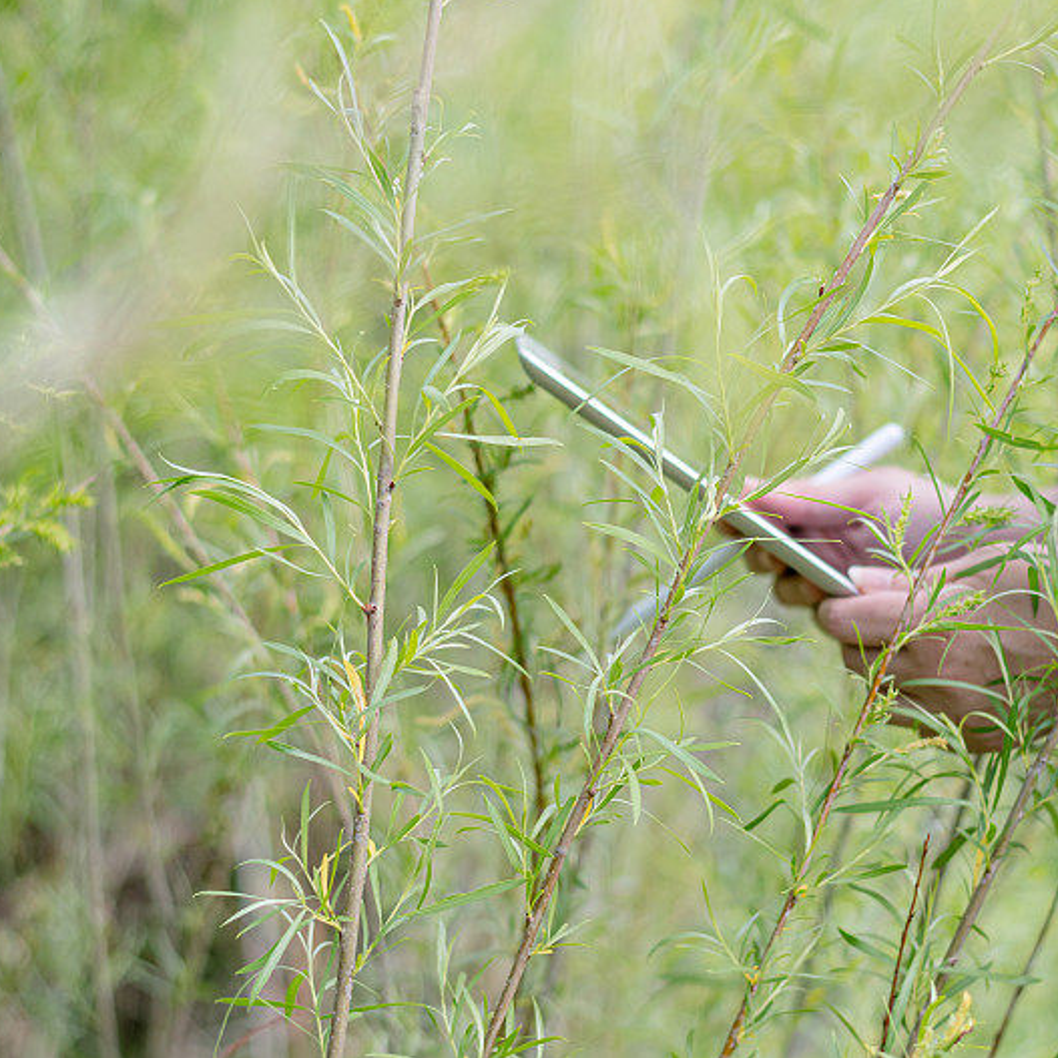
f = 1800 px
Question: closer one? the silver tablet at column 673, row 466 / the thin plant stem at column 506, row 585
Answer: the silver tablet

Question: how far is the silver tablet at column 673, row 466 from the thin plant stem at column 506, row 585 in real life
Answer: 23 centimeters

